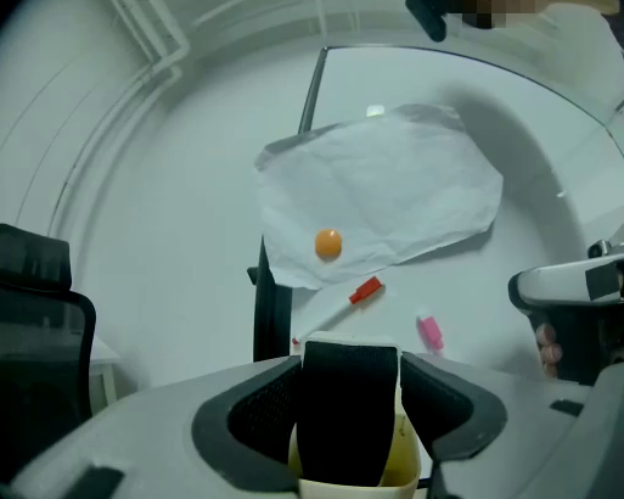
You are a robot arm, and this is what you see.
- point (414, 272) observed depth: 0.17 m
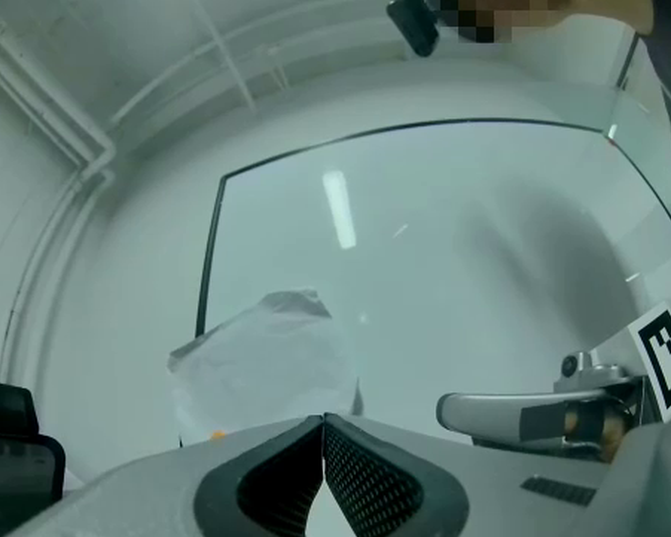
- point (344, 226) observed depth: 0.39 m
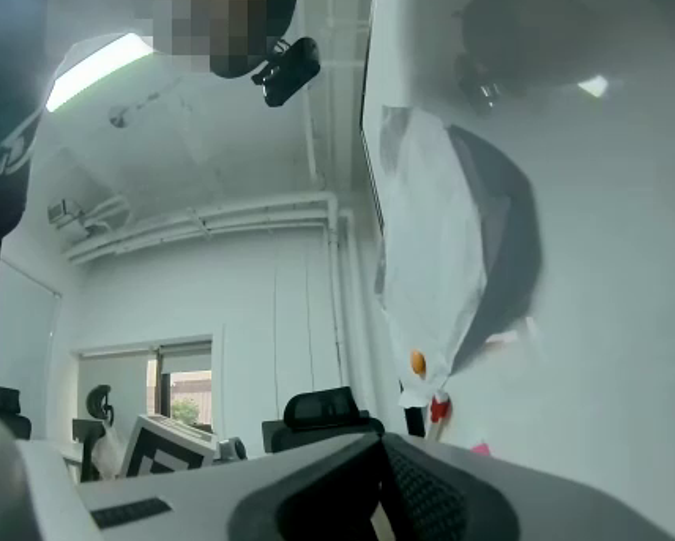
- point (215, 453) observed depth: 0.13 m
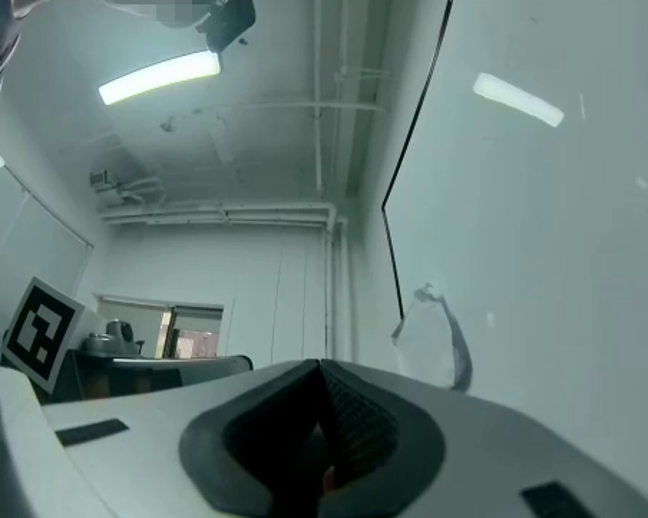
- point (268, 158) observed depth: 2.60 m
